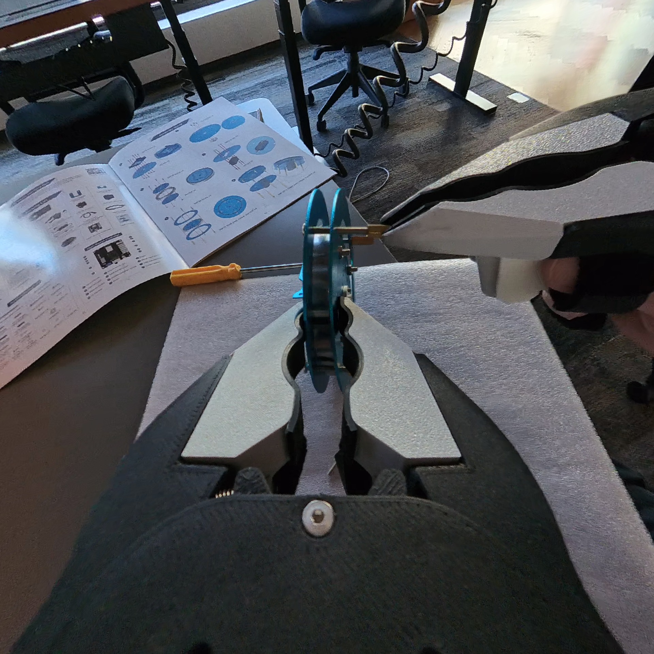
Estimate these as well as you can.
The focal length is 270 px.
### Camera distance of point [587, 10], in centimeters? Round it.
about 208 cm

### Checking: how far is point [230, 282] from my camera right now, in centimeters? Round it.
about 27 cm

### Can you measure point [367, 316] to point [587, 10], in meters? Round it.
about 3.67 m

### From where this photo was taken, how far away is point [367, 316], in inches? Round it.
about 5 in

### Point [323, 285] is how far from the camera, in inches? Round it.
about 5 in

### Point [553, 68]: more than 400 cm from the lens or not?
no

